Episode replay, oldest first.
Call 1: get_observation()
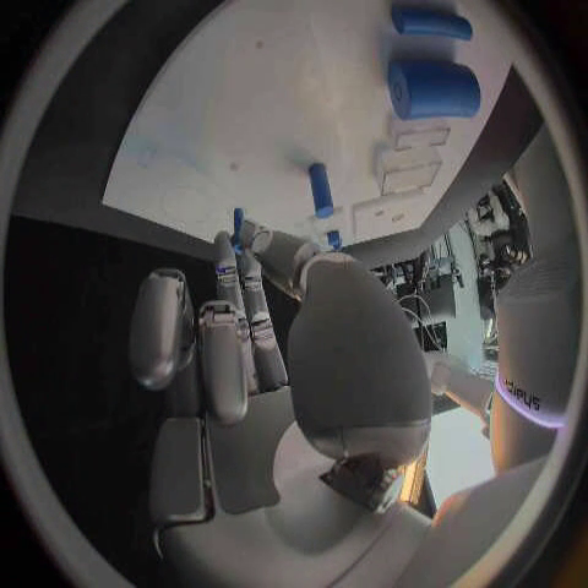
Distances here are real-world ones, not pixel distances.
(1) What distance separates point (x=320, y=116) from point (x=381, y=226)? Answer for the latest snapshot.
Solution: 23.4 centimetres
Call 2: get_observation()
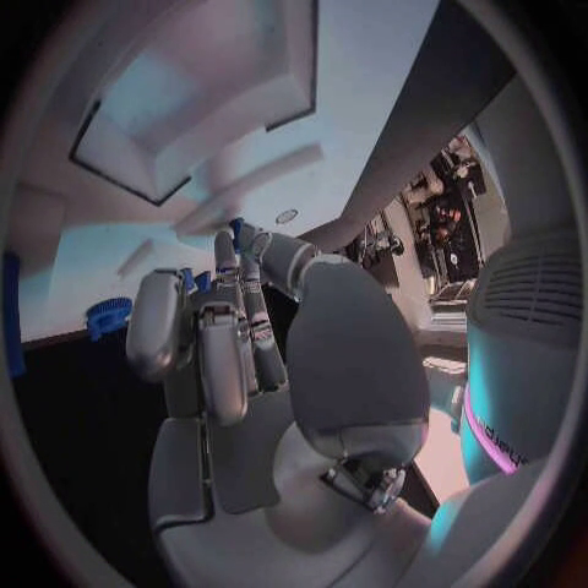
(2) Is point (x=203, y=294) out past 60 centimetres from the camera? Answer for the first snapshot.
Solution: no
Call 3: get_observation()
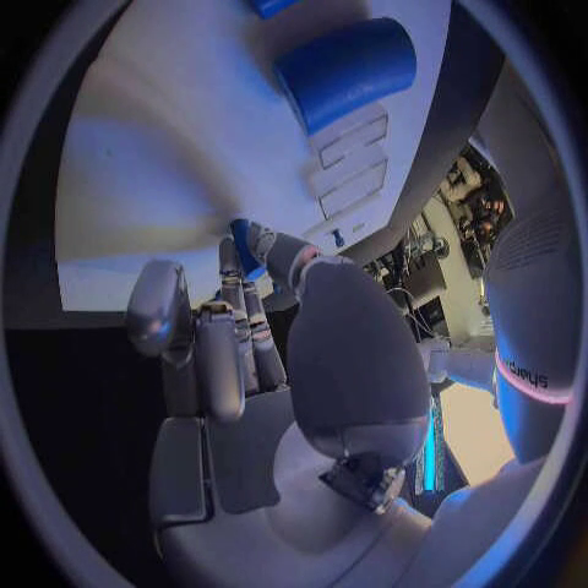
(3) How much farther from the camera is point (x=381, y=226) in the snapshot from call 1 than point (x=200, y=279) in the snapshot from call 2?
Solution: 9.2 centimetres
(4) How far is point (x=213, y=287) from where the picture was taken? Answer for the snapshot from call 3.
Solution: 22.5 centimetres
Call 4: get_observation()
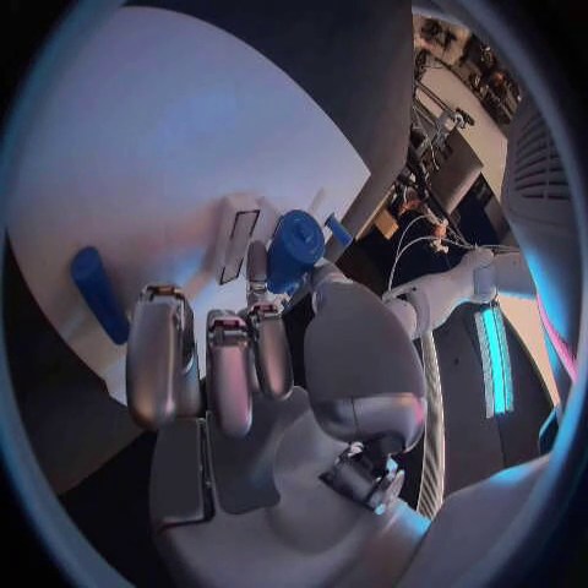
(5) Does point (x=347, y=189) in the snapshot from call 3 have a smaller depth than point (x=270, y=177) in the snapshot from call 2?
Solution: no
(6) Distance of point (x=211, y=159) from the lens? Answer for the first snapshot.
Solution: 11.4 centimetres
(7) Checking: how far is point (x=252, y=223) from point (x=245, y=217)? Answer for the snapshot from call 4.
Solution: 1.0 centimetres
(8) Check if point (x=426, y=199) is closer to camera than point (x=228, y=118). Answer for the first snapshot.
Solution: no
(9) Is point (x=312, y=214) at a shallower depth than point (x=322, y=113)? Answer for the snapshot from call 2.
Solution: no
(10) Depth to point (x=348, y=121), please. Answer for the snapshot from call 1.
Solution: 9.8 centimetres
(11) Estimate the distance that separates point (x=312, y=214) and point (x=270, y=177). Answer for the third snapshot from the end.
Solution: 10.6 centimetres
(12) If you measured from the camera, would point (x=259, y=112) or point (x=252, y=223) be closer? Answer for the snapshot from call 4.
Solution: point (x=259, y=112)
